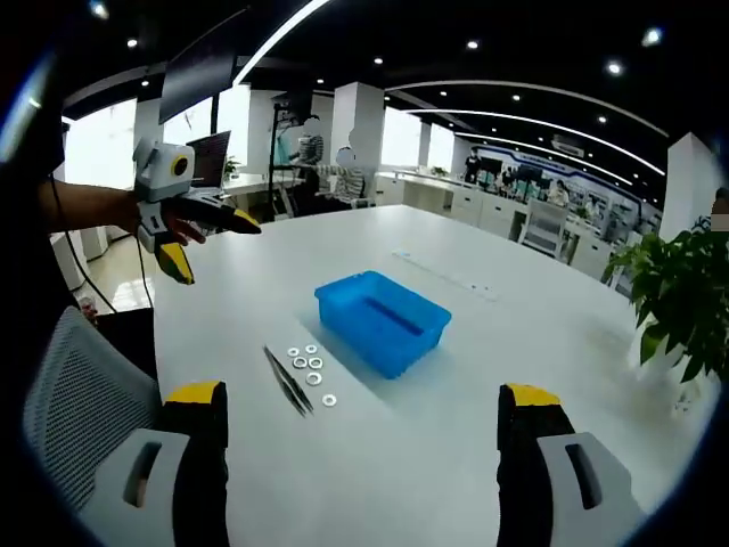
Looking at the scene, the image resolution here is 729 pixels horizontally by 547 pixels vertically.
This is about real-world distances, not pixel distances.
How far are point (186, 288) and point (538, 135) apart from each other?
6674 millimetres

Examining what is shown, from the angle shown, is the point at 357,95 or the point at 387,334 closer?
the point at 387,334

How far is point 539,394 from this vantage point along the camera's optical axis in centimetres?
7.5

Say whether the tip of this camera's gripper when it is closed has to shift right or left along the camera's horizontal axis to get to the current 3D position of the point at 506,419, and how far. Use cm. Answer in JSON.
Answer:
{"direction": "right", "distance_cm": 5.4}

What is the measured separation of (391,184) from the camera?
3299 millimetres

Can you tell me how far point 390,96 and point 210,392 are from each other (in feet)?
18.631

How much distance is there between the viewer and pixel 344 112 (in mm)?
3622

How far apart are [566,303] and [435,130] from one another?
6.263 metres

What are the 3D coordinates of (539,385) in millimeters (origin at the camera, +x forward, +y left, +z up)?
(255, -251, -155)

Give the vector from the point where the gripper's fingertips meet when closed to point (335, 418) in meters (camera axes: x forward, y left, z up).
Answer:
(0.097, 0.036, -0.086)

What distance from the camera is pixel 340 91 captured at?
11.580ft

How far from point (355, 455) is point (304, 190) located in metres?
2.549

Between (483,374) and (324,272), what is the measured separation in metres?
0.367

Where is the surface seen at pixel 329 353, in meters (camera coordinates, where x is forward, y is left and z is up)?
(0.308, 0.048, -0.101)

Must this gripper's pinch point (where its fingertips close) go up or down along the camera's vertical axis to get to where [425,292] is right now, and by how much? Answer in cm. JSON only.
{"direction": "up", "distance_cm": 3.4}

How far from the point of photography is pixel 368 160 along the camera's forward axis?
410.2cm

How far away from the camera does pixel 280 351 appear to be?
300 millimetres

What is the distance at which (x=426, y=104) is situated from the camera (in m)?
4.253

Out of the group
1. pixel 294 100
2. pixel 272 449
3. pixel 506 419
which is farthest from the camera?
pixel 294 100

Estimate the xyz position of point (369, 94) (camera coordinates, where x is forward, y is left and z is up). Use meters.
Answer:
(3.462, -0.073, 3.375)

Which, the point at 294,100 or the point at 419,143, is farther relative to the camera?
the point at 419,143

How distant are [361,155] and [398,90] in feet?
5.661

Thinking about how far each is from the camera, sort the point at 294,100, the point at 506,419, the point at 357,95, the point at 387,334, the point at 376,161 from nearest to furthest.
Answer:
the point at 506,419, the point at 387,334, the point at 294,100, the point at 357,95, the point at 376,161

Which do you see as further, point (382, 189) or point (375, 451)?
point (382, 189)

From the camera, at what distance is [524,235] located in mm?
2082

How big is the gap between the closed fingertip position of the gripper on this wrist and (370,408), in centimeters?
13.8

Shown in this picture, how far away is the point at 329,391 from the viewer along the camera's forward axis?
0.832ft
